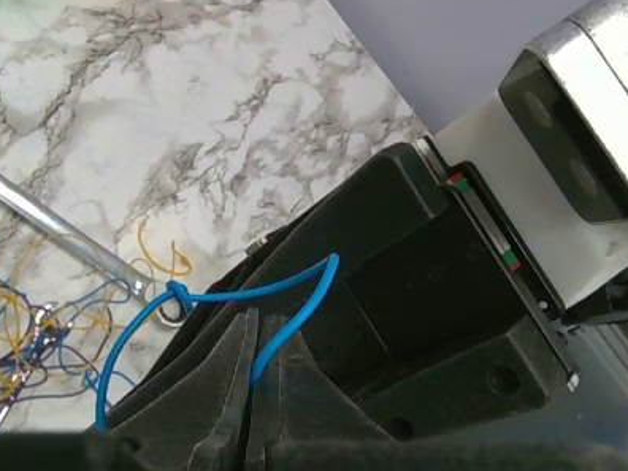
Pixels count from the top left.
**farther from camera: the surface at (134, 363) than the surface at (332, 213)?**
Yes

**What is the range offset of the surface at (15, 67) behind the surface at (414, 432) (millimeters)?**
Seen from the camera, the surface at (15, 67) lies further off than the surface at (414, 432) by about 327 mm.

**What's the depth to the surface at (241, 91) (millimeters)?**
The surface at (241, 91) has a depth from the camera of 638 mm.

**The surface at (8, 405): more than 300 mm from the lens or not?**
Yes

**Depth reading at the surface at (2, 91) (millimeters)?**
Looking through the camera, the surface at (2, 91) is about 482 mm away.

